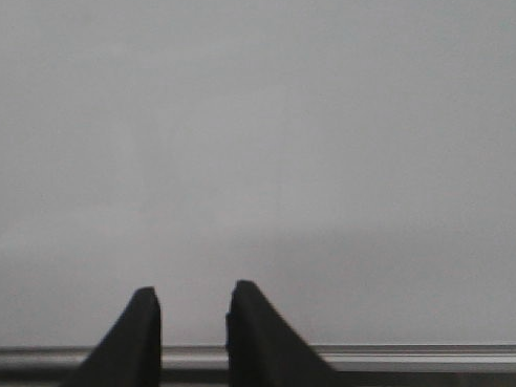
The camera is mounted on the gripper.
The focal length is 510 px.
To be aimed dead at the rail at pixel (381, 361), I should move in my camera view down.
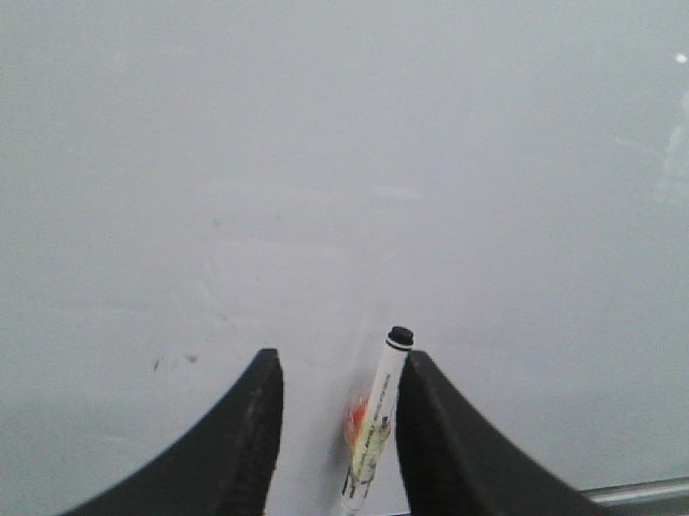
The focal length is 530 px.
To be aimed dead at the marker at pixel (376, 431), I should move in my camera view down.
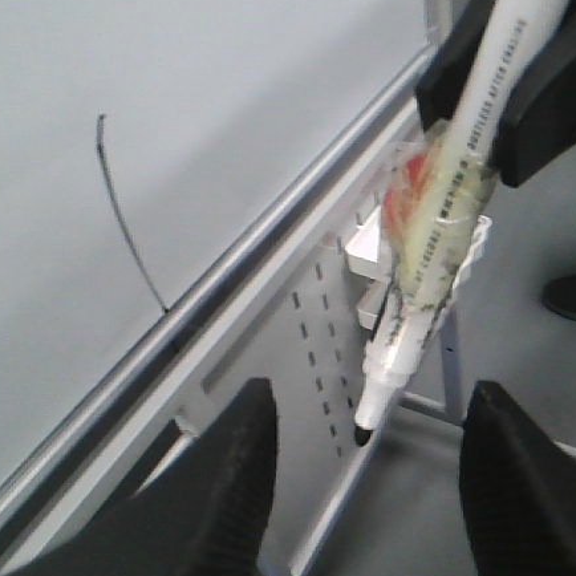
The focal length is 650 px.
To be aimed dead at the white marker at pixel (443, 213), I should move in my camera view up.
